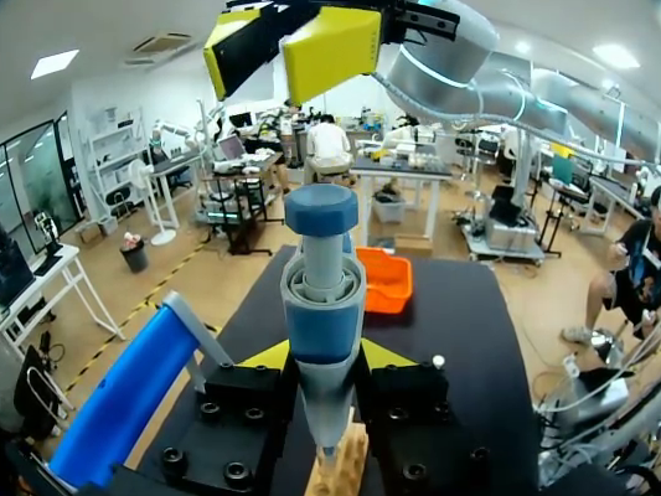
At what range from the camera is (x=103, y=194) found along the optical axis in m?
2.826

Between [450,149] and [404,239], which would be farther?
[450,149]

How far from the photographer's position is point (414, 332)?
1.784 ft

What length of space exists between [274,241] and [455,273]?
1.963 m

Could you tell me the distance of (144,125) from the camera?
3.486 m

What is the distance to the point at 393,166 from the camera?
5.676 feet

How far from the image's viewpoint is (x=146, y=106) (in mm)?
3457

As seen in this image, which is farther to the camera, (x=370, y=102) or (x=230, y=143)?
(x=370, y=102)

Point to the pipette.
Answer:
(324, 294)

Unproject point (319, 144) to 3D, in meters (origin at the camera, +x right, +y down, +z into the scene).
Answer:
(-0.127, -1.222, 2.944)

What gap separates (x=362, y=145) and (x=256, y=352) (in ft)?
6.934

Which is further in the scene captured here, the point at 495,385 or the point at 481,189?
the point at 481,189

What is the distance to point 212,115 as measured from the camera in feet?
9.315

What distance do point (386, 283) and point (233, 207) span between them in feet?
7.364

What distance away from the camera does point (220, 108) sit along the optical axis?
285.7 centimetres

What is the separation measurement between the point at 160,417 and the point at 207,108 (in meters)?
6.182

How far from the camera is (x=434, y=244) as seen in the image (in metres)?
2.277

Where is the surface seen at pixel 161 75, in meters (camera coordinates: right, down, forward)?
(-3.287, -3.389, 3.527)
